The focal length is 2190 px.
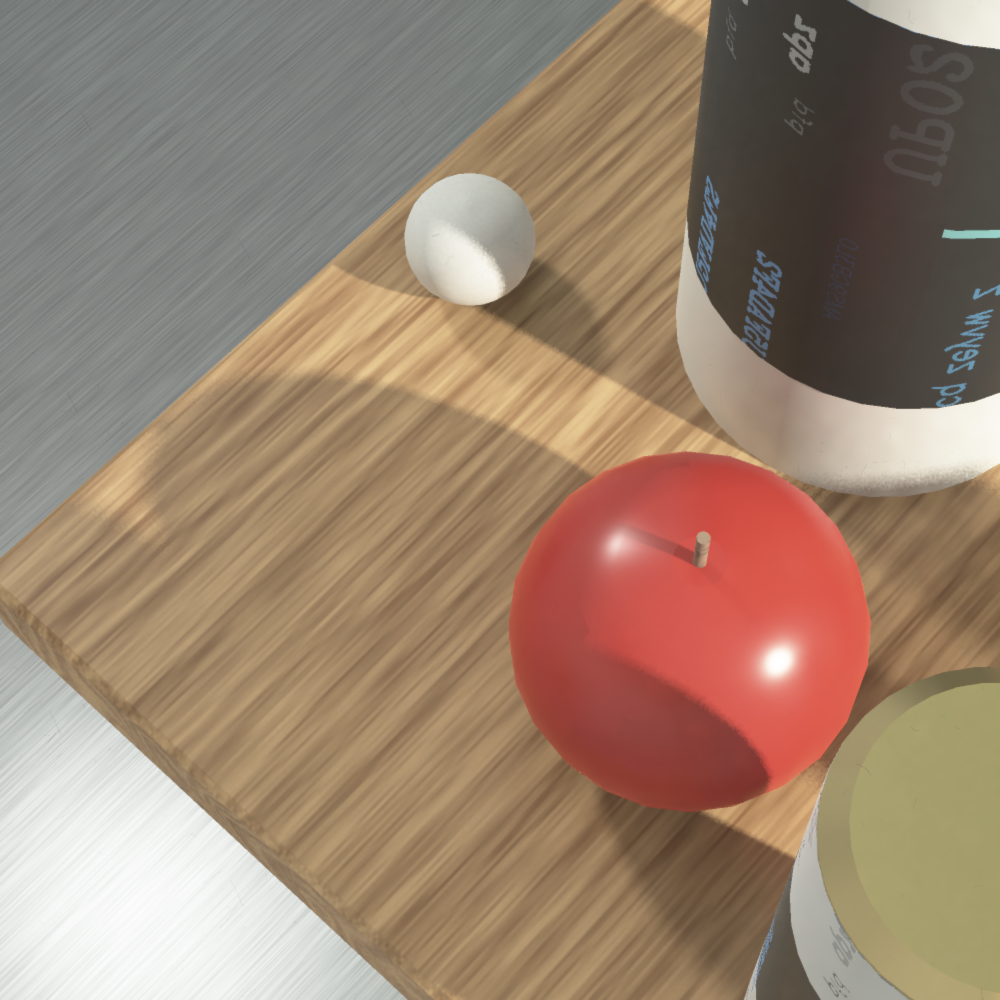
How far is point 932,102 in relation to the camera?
351 millimetres

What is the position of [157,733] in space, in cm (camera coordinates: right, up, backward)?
(-7.1, -4.8, -45.4)

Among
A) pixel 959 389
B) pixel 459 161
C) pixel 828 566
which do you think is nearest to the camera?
pixel 828 566

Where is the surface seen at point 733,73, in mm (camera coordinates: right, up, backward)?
(41, 75, -387)

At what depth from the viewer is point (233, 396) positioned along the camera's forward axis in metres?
0.488

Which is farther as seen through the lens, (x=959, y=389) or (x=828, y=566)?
(x=959, y=389)

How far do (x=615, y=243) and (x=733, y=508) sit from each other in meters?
0.118

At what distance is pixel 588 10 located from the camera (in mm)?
1703

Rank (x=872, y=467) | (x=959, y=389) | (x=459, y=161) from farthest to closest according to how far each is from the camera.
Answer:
(x=459, y=161) → (x=872, y=467) → (x=959, y=389)

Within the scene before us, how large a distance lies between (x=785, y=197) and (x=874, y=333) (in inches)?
1.45

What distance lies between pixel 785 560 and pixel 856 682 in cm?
3.1

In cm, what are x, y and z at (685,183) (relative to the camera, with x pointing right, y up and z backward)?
(4.3, 7.4, -51.2)

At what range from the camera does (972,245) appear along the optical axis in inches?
15.18

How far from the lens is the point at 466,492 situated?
0.477 meters

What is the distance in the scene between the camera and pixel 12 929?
54.64 inches

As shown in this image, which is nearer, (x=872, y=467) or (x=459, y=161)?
(x=872, y=467)

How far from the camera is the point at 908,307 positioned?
405mm

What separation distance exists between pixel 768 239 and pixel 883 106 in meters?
0.057

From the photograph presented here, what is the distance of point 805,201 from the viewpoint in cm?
39.1

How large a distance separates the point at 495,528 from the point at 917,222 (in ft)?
0.427

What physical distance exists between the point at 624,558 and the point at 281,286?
1220 mm

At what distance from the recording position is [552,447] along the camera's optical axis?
48.2 cm
